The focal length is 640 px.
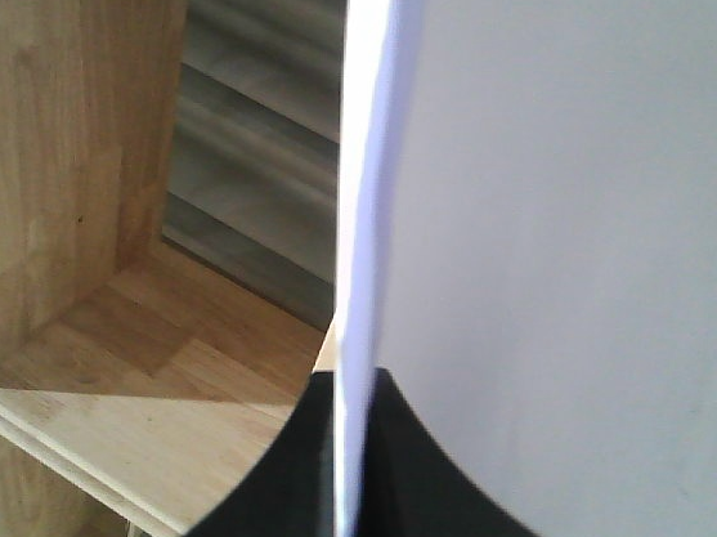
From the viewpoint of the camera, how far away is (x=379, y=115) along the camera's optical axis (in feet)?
0.335

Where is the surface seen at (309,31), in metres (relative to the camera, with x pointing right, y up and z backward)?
(-0.060, 0.290, -0.776)

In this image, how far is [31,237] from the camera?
0.609m

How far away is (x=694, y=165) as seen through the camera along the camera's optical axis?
0.294 m

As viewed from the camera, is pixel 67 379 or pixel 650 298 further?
pixel 67 379

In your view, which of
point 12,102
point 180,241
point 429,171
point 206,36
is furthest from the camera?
point 180,241

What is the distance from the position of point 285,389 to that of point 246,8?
48.1 cm

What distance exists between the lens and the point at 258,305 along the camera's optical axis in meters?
0.822

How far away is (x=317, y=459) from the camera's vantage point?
0.278 feet

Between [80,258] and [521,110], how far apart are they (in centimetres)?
55.4

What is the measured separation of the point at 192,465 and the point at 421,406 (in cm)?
36.0

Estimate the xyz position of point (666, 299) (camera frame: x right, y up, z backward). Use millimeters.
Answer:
(150, -15, -316)

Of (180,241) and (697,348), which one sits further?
(180,241)

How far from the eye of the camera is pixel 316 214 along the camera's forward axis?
33.98 inches

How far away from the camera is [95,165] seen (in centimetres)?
64.3

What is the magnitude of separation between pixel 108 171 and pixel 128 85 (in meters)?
0.097

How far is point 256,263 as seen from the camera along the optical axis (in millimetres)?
912

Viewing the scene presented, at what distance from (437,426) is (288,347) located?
425mm

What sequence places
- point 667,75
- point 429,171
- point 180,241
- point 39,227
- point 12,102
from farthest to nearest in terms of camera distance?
point 180,241, point 39,227, point 12,102, point 429,171, point 667,75

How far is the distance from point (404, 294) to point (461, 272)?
0.123 feet

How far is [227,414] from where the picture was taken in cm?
69.2

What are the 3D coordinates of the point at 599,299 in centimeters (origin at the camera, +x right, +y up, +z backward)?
(12.2, -1.6, -32.8)

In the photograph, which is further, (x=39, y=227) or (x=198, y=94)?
(x=198, y=94)
